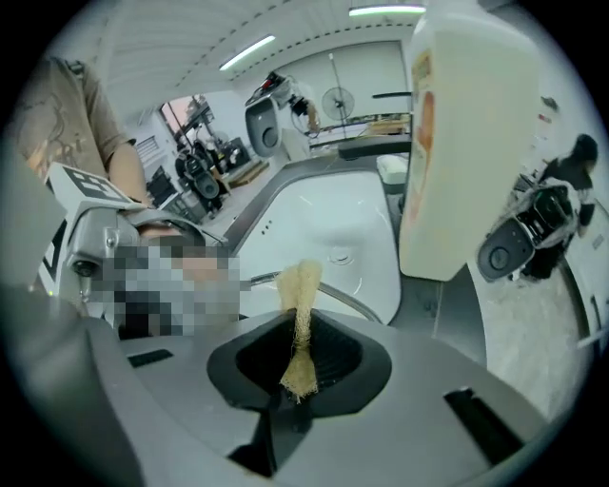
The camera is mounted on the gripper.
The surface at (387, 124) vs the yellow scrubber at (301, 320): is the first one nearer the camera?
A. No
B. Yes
A
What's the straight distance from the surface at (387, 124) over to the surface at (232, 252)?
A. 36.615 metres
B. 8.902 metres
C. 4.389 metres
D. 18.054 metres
C
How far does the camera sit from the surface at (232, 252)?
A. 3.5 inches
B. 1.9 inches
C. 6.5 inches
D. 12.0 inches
D
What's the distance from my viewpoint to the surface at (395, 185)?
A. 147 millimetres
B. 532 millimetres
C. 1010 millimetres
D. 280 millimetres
D
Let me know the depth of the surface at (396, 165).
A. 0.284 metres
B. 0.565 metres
A
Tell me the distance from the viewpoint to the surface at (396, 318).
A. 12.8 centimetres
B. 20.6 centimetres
A
